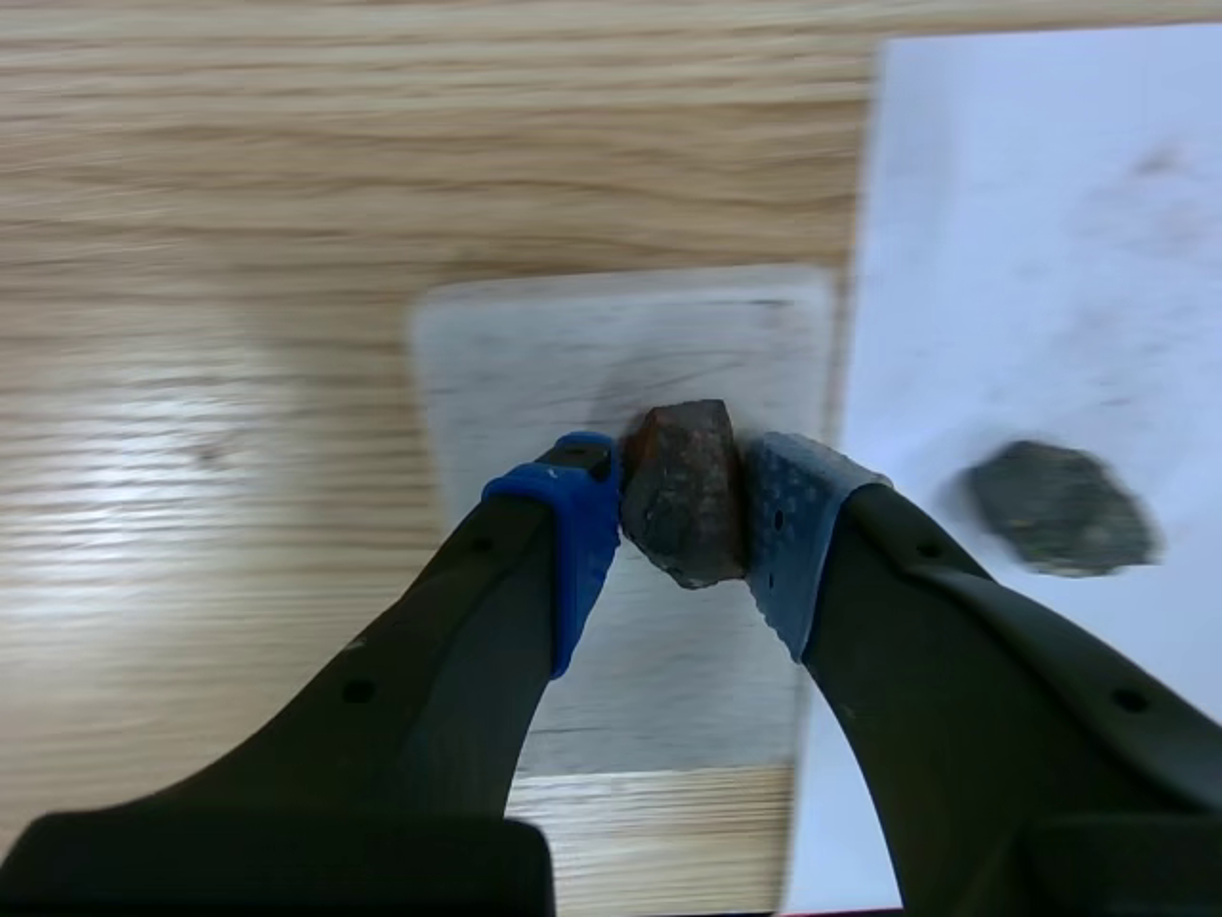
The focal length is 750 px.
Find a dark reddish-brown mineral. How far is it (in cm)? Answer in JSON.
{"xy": [680, 507], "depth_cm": 13.1}
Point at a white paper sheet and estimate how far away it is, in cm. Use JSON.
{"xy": [1041, 249], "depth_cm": 11.5}
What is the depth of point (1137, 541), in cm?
11.9
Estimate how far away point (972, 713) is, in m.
0.09
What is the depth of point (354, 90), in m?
0.10
